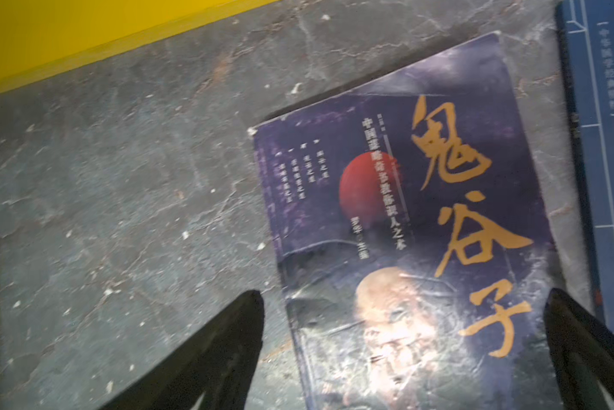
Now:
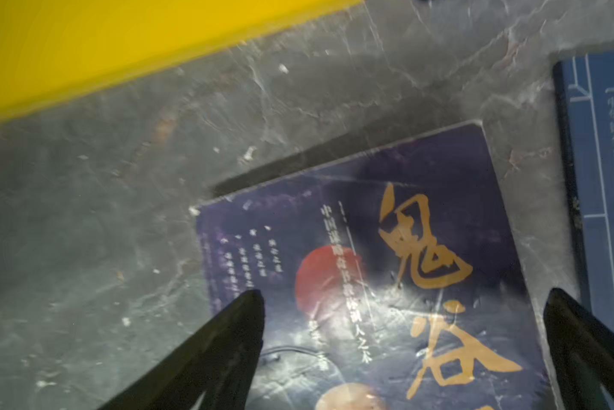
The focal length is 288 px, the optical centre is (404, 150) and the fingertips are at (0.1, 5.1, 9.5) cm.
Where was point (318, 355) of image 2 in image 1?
[359, 245]
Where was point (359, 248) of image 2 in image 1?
[394, 153]
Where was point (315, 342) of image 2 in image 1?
[356, 235]
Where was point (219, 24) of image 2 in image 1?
out of view
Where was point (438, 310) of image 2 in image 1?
[461, 200]
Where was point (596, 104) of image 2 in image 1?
[591, 35]
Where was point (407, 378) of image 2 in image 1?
[435, 260]
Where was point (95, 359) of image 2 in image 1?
[157, 269]
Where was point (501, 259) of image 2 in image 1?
[515, 152]
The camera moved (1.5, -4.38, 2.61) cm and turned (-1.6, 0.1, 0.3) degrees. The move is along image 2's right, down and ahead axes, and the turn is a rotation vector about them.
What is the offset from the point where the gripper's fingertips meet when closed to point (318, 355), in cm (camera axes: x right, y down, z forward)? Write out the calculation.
In image 1: (359, 245)
Lens distortion: small
Without the rotation = (359, 245) rotated by (1.6, -0.1, -0.3) degrees = (359, 236)
Disparity in y = 236 - 355 = -119 px
Pixels from centre = 236 - 150 = 86 px
Depth = (focal length * move down - pixels from centre * move ahead) / disparity = (288 * (-4.38) - 86 * 2.61) / (-119) = (-1261.44 - 224.46) / (-119) = -1485.9 / (-119) = 12.5 cm
Right of the camera ~ -3.7 cm
Down from the camera ~ 8.4 cm
Offset = (right, down, depth) - fingertips = (-3.7, 8.4, 12.5) - (0.1, 5.1, 9.5) = (-3.8, 3.3, 3.0) cm
If I closed now, would that point be between the fingertips? no
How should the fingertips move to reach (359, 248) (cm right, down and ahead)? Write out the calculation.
In image 1: (394, 153)
Lens distortion: small
Without the rotation = (394, 153) rotated by (1.6, -0.1, -0.3) degrees = (393, 145)
Disparity in y = 145 - 248 = -103 px
Pixels from centre = 145 - 150 = -5 px
Depth = (focal length * move down - pixels from centre * move ahead) / disparity = (288 * (-4.38) - (-5) * 2.61) / (-103) = (-1261.44 - (-13.05)) / (-103) = -1248.39 / (-103) = 12.1 cm
Right of the camera ~ -1.9 cm
Down from the camera ~ 3.9 cm
Offset = (right, down, depth) - fingertips = (-1.9, 3.9, 12.1) - (0.1, 5.1, 9.5) = (-2.0, -1.2, 2.6) cm
If I closed now, would that point be between the fingertips? no
